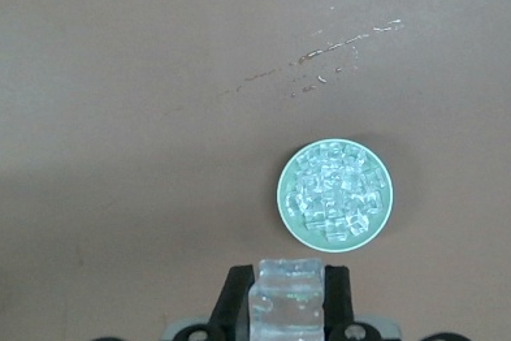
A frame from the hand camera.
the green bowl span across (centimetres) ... 13.5
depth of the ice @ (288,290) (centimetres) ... 14.9
